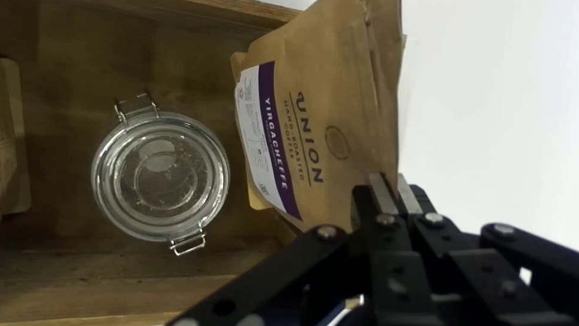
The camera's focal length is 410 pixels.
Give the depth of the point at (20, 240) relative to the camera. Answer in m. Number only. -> 0.361
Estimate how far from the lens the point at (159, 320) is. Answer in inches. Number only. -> 11.0
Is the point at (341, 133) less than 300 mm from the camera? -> Yes
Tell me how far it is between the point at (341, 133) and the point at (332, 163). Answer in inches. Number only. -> 0.7
